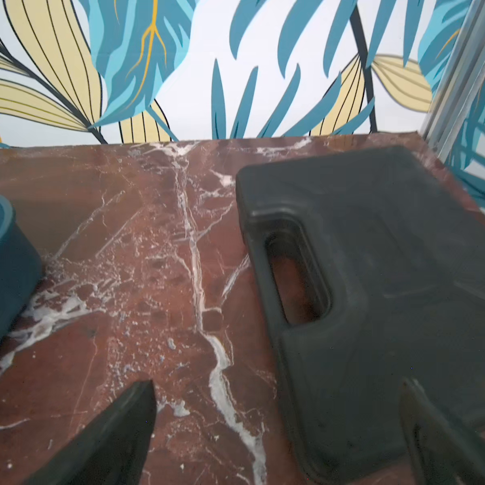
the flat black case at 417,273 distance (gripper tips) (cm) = 13.6
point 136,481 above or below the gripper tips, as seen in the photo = below
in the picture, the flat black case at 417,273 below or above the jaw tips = above
